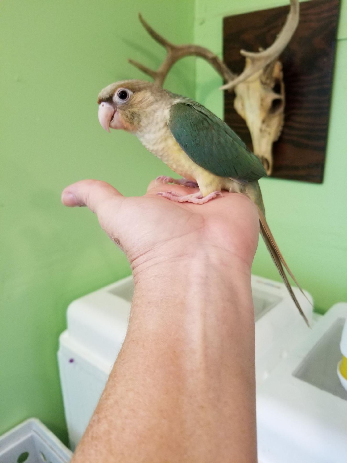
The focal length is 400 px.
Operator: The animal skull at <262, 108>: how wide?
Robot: ~10.1 cm.
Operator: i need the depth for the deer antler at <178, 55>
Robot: ~82.9 cm.
